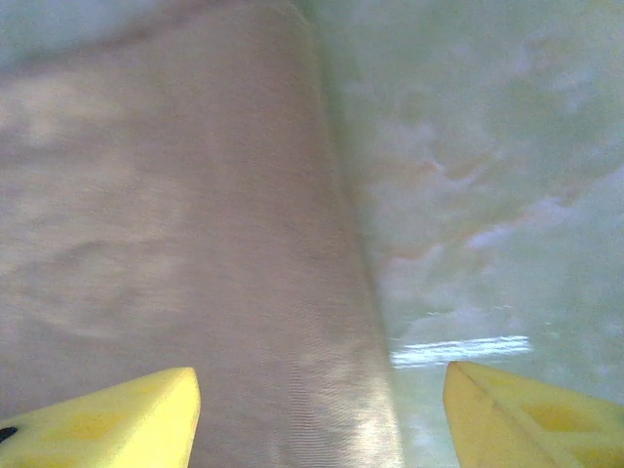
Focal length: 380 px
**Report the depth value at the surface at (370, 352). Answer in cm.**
16.7 centimeters

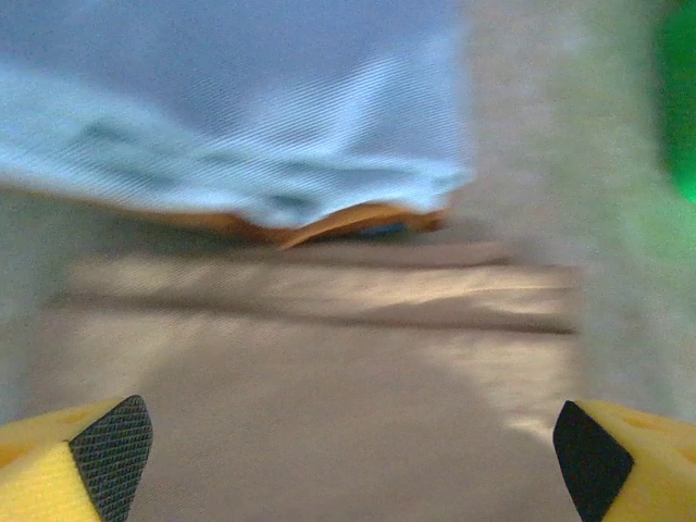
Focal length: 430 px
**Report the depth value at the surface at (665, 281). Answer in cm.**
39.3 centimeters

